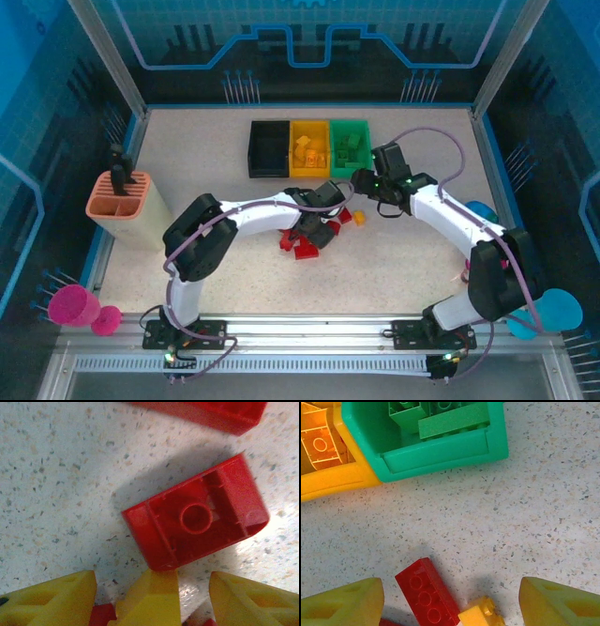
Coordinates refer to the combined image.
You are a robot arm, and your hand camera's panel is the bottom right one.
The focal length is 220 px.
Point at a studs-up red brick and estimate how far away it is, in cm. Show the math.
Position in the image: (427, 597)
Edges: (410, 608), (446, 587)
Size in the image = sqrt((446 - 410)**2 + (608 - 587)**2) = 42 px
Actual size ~ 3.7 cm
Distance = focal length * actual size / size in the image = 220 * 3.7 / 42 = 19.4 cm
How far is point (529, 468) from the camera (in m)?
0.197
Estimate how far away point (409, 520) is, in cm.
23.2
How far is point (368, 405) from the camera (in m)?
0.185
